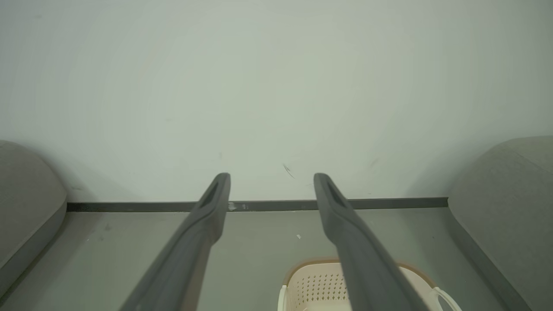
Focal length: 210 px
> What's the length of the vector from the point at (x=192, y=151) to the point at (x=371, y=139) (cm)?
about 51.2cm
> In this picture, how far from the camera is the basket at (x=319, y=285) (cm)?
about 44.4cm
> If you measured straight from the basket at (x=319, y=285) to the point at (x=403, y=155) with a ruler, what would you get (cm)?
about 42.5cm
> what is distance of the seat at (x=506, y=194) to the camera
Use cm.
about 41.0cm
